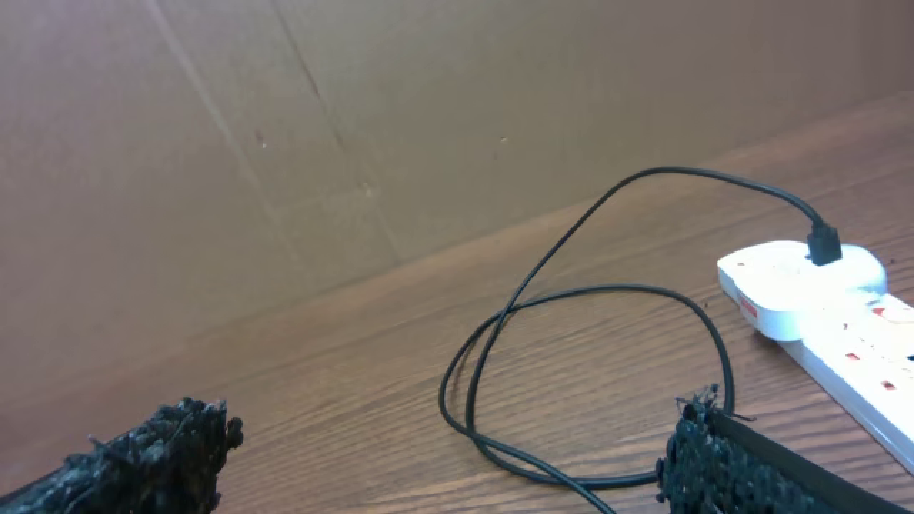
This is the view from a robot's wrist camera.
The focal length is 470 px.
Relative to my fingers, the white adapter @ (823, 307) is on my right.
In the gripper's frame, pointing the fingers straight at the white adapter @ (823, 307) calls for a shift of 20.5 cm to the right and 6.2 cm down.
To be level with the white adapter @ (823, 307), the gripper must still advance 15.0 cm.
